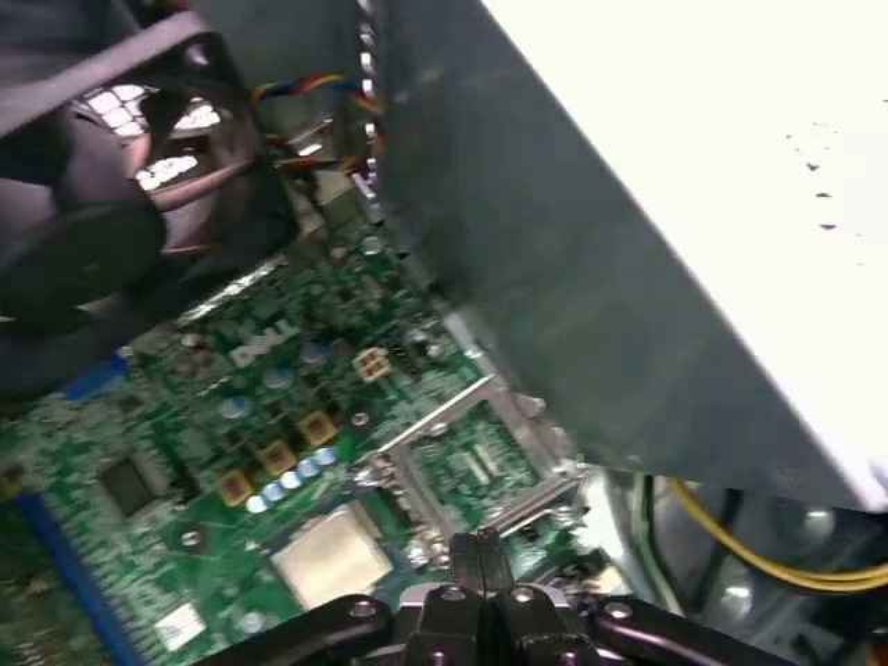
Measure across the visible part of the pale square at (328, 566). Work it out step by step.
Real span ≈ 3.3 cm
Endpoints: (294, 591), (369, 537)
Apparent span = √((369 - 294)² + (591 - 537)²) = 92 px
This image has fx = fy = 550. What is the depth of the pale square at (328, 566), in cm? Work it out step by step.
Distance from the camera = focal length · real span / apparent span = 550 · 3.3 / 92 = 19.7 cm
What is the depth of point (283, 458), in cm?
20.5
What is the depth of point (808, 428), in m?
0.084
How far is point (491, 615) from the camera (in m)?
0.108
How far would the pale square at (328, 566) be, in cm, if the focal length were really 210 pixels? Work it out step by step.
Distance from the camera = focal length · real span / apparent span = 210 · 3.3 / 92 = 7.5 cm
